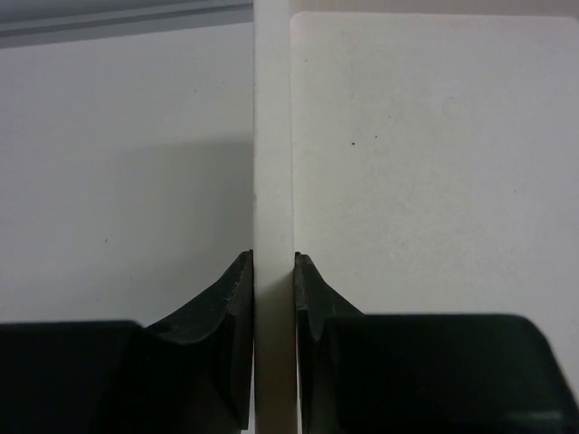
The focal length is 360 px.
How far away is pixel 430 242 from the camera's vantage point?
16.0 cm

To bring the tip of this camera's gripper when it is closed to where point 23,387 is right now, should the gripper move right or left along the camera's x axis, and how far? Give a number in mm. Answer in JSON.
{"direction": "left", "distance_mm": 17}

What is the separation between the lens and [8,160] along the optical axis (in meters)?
0.397

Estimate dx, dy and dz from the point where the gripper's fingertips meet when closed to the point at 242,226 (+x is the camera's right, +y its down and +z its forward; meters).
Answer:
(-0.049, -0.008, 0.247)

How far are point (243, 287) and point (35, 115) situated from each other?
43.5 centimetres

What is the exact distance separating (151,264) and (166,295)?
3.7cm

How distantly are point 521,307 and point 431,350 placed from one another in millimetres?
160

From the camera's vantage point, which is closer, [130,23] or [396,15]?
[396,15]

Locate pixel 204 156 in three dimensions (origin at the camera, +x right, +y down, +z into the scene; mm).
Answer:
(-101, -69, 406)

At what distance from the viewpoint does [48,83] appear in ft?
1.351

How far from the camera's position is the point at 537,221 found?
0.165m

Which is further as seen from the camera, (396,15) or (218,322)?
(396,15)

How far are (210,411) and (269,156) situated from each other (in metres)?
0.087

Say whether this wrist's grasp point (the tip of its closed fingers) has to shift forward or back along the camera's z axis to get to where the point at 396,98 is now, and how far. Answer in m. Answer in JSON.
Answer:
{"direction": "forward", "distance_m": 0.021}

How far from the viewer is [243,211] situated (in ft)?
1.309

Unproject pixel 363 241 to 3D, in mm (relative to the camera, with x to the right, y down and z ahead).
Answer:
(32, 11, 159)

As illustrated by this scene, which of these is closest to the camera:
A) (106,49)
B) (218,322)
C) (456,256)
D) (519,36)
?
(218,322)

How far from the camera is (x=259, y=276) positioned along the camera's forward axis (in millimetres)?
124

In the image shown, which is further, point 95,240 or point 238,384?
point 95,240

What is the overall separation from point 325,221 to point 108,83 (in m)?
0.380

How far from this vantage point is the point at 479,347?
0.032 m

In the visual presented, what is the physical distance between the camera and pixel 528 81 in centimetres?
17.8

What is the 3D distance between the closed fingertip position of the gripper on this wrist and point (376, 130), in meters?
0.077

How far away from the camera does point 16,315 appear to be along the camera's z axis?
1.228 ft

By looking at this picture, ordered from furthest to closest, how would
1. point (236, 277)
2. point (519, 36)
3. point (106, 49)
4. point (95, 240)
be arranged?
point (106, 49)
point (95, 240)
point (519, 36)
point (236, 277)

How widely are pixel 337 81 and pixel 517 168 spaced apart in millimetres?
96

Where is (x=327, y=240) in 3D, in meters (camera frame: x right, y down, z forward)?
(0.015, 0.011, 0.158)
